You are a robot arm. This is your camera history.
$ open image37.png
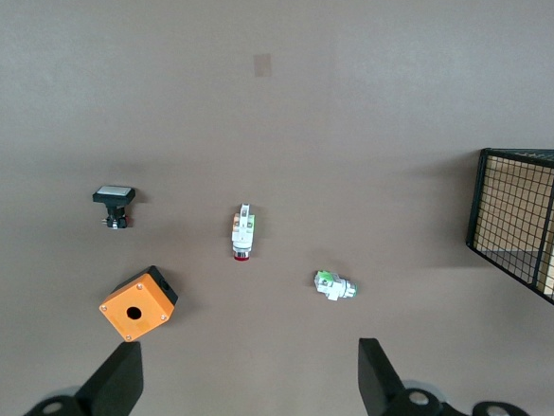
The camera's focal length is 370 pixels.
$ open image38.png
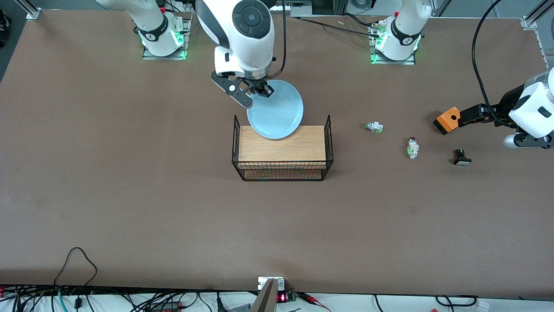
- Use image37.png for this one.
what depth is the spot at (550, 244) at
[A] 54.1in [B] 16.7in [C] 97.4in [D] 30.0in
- [B]
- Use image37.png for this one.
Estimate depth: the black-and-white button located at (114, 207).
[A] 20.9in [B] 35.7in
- [A]
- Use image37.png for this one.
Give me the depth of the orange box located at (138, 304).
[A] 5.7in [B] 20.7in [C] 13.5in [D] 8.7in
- [B]
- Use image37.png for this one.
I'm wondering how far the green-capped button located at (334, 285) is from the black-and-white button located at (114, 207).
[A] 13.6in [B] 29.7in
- [A]
